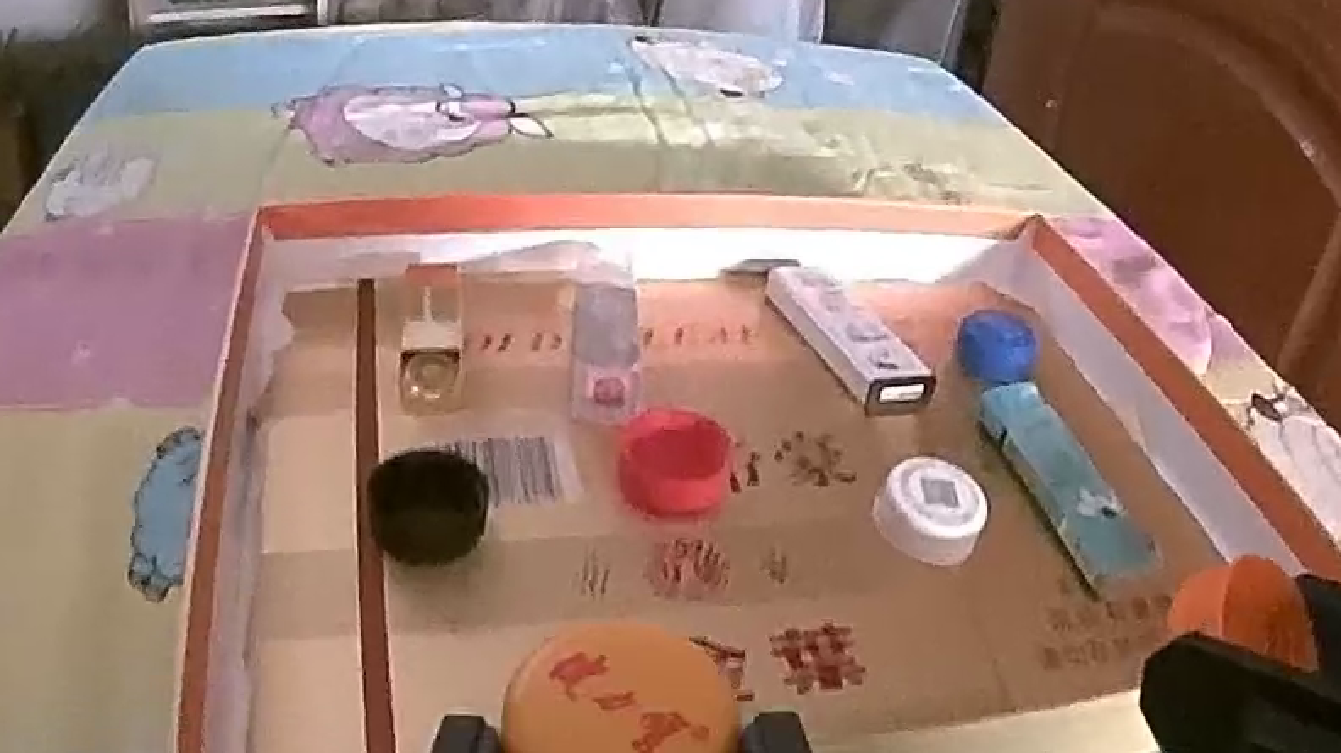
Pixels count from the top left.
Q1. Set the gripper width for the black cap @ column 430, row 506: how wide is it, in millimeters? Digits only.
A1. 31

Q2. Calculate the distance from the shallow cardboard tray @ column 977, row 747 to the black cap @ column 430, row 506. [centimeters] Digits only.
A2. 13.8

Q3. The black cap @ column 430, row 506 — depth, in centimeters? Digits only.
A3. 24.9

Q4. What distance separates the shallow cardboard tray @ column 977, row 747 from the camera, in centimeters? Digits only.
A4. 19.9

